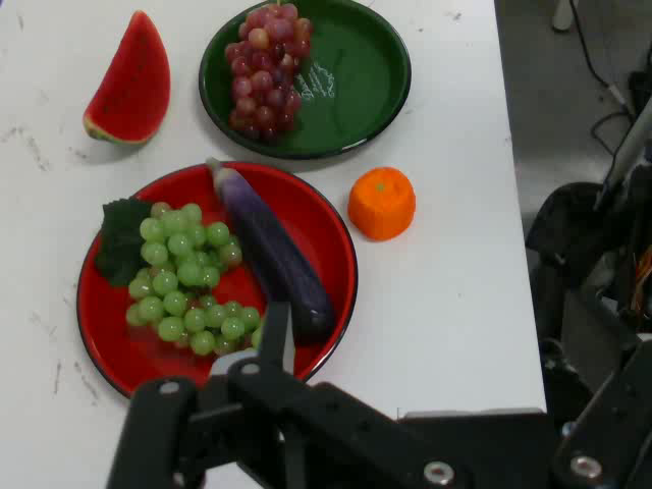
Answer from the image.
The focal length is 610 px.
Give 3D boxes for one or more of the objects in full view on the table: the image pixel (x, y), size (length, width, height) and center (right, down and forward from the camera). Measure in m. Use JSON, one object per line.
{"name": "orange fruit", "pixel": [382, 203], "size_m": [0.055, 0.054, 0.050], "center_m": [0.051, -0.031, 0.572]}
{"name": "red watermelon slice", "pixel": [130, 103], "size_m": [0.118, 0.029, 0.106], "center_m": [-0.185, -0.141, 0.607]}

